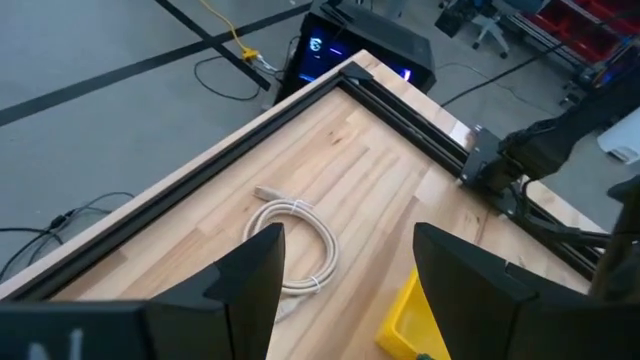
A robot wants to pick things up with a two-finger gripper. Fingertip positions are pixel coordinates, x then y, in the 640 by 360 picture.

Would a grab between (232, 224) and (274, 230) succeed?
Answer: Yes

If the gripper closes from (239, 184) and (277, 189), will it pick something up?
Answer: No

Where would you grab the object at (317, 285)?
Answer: [[306, 240], [350, 254]]

